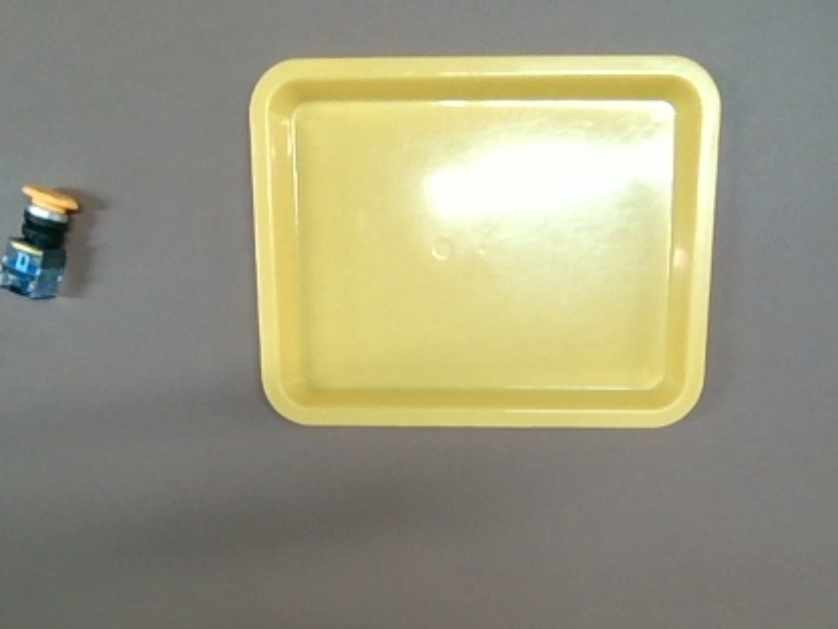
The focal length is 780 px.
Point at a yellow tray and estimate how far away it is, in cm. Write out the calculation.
Position in the image: (485, 226)
Opposite edges: (258, 241), (710, 241)
Apparent size = 710 - 258 = 452 px
True size: about 32.9 cm
Distance = focal length * true size / apparent size = 780 * 32.9 / 452 = 56.8 cm
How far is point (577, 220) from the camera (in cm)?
58.2
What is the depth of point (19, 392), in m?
0.629
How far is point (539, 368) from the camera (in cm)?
60.6
